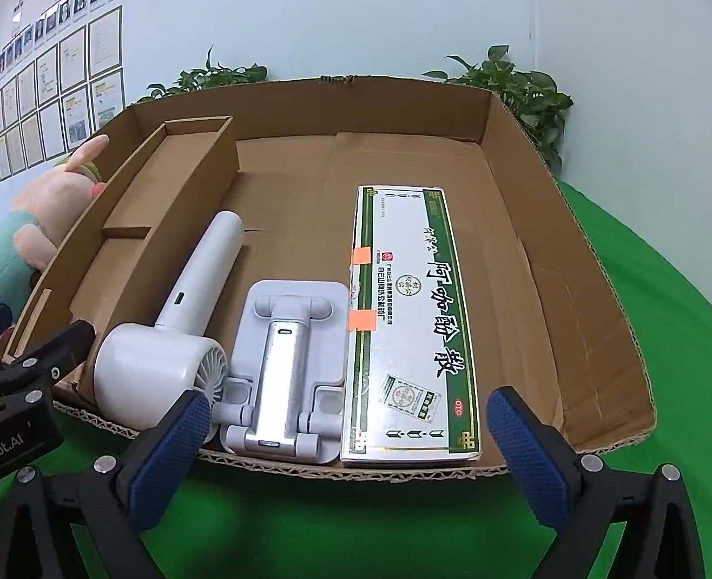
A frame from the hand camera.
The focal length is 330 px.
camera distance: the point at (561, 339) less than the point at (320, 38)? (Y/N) Y.
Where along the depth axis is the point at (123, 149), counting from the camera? 31 cm.
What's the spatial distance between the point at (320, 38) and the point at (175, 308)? 111 cm.
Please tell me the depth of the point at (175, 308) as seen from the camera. 16 cm.
